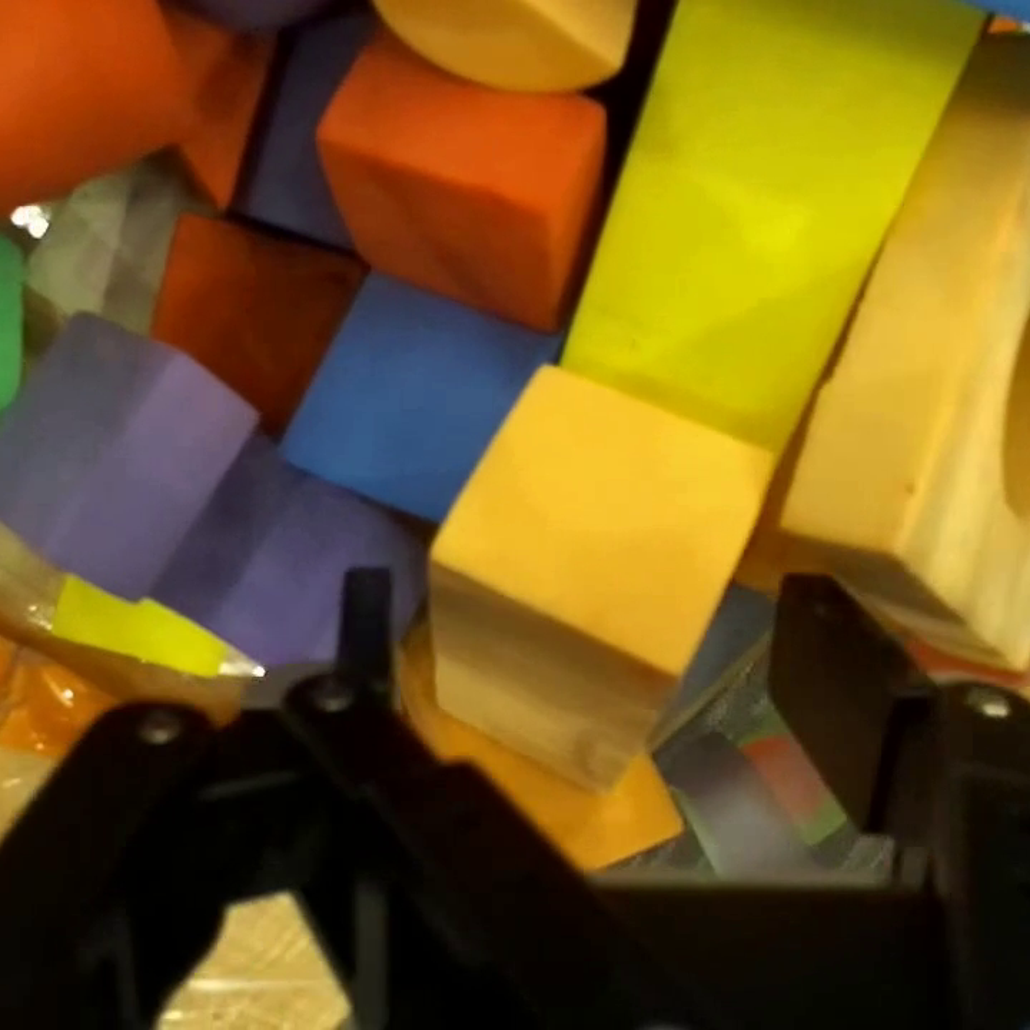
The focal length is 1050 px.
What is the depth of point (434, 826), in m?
0.09
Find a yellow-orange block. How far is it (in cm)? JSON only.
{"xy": [588, 545], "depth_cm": 13.6}
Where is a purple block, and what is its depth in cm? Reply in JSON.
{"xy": [110, 448], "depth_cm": 16.0}
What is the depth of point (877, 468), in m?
0.13
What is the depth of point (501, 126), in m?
0.13
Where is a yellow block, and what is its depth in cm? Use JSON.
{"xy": [804, 83], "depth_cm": 12.7}
